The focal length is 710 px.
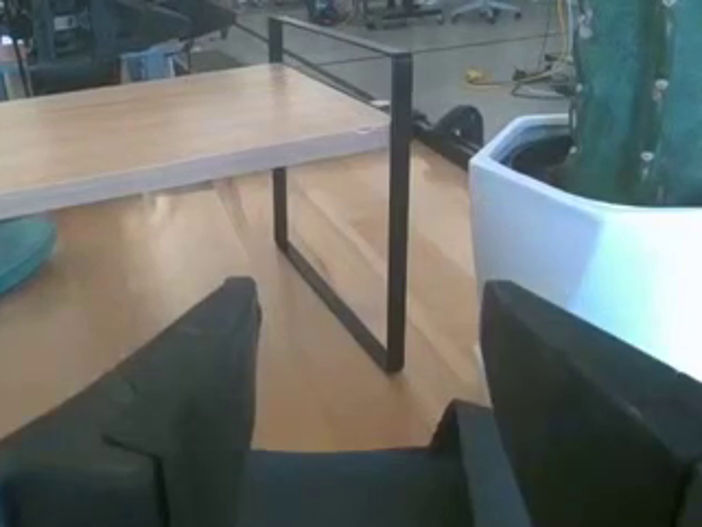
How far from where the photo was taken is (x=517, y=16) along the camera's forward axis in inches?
169.54

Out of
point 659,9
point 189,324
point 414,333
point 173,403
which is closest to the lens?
point 173,403

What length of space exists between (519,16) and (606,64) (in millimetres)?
4360

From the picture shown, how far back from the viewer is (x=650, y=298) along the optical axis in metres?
0.28

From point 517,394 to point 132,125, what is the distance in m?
0.34

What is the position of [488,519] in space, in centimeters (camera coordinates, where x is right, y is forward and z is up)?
(4.5, 24.5, -8.4)

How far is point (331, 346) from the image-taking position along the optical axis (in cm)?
45.4

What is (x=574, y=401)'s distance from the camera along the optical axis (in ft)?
0.27

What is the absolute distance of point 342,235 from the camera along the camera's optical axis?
1.987ft

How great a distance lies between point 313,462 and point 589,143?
0.583 feet

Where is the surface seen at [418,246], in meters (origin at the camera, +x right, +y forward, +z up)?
(0.053, 0.581, 0.015)

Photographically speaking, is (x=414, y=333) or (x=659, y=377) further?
(x=414, y=333)

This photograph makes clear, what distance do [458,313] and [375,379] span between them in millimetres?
90

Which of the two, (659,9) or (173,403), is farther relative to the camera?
(659,9)

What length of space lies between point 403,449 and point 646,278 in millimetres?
121

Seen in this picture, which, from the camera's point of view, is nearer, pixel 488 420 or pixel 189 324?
pixel 189 324

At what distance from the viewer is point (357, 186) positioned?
713mm

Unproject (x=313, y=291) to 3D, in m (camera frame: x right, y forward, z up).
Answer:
(-0.028, 0.521, -0.020)

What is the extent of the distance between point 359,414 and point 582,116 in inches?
7.57

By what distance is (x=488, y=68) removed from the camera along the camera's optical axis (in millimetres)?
4066

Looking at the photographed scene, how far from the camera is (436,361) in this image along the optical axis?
0.43 meters

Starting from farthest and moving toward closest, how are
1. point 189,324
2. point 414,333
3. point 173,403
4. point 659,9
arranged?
1. point 414,333
2. point 659,9
3. point 189,324
4. point 173,403

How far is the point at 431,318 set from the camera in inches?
18.78
